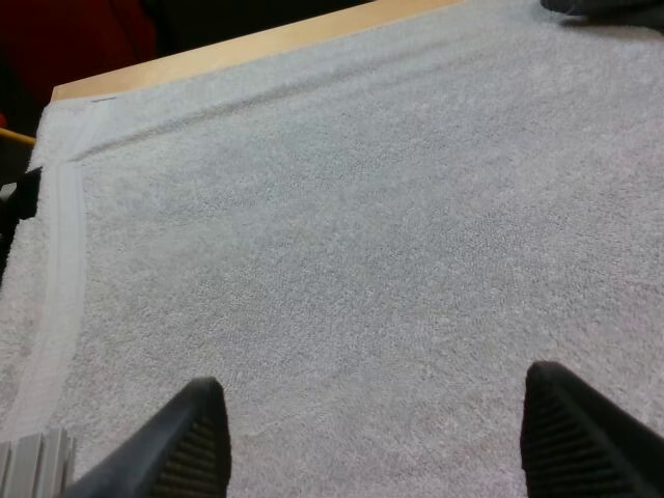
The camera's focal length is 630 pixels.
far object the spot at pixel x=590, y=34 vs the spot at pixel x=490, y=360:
spot at pixel x=590, y=34
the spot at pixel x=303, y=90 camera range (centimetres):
58.4
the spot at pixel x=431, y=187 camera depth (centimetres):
46.2
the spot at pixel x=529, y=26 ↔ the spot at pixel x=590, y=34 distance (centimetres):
5.7
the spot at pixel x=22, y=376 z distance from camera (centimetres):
40.7
